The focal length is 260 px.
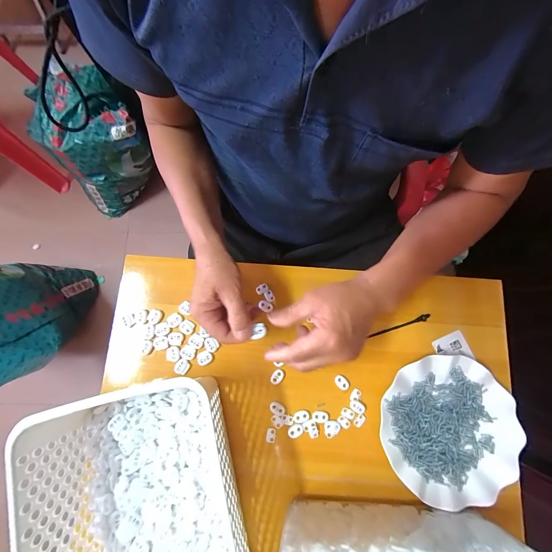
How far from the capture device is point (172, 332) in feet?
1.262

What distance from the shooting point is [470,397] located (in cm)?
35.8

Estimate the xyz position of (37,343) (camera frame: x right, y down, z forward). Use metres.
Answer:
(-0.575, 0.163, 0.615)

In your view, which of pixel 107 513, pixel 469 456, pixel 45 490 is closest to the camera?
pixel 45 490

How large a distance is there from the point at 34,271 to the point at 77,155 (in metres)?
0.366

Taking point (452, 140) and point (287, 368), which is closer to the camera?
point (452, 140)

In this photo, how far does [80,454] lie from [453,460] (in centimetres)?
48.8

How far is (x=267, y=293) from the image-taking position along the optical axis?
1.311ft

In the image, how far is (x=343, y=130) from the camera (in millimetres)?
227

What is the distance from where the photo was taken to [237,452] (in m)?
0.360

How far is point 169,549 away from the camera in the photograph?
30.9 centimetres

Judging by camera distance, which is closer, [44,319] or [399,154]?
[399,154]

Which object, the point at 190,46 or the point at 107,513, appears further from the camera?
the point at 107,513

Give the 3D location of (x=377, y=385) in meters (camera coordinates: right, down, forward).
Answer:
(0.148, 0.159, 0.371)

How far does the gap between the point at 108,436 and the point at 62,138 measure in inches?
30.46

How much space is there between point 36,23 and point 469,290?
2.157 metres

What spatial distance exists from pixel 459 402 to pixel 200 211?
44.1cm

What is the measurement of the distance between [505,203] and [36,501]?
2.035 feet

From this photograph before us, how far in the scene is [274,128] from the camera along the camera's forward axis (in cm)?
23.9

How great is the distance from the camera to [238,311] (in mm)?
296

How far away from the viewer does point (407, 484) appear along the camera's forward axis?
331 mm

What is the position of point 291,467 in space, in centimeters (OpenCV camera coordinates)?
(2.1, 26.7, 35.6)

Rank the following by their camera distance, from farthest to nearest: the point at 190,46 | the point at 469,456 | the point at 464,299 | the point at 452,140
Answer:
the point at 464,299
the point at 469,456
the point at 452,140
the point at 190,46
